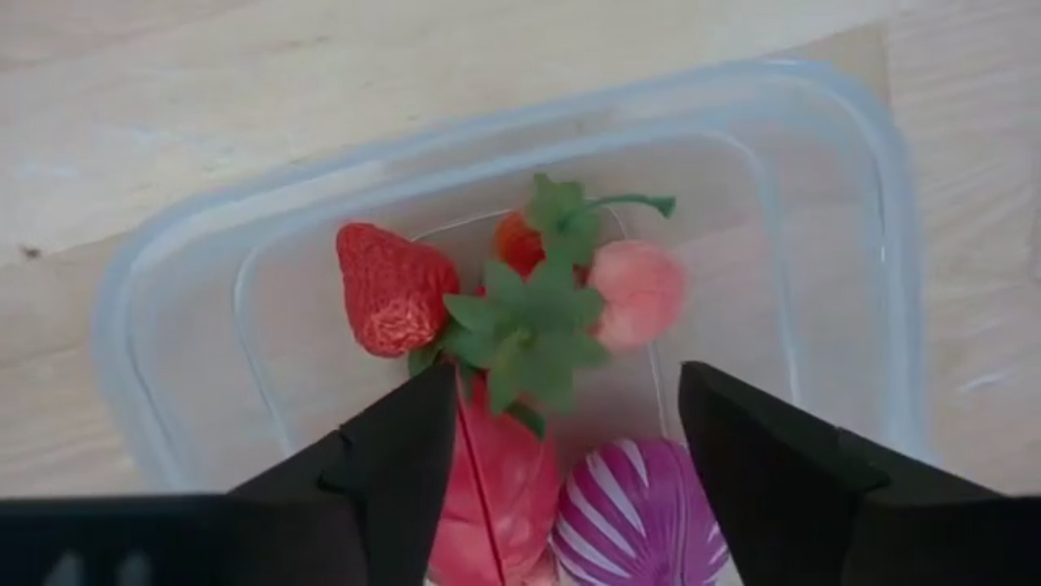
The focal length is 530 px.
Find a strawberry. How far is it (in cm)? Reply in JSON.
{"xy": [391, 288], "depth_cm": 13.1}
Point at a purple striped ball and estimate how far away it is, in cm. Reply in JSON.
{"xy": [633, 520], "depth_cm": 14.3}
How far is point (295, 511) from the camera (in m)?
0.045
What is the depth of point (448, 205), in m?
0.157
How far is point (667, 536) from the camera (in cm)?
14.3
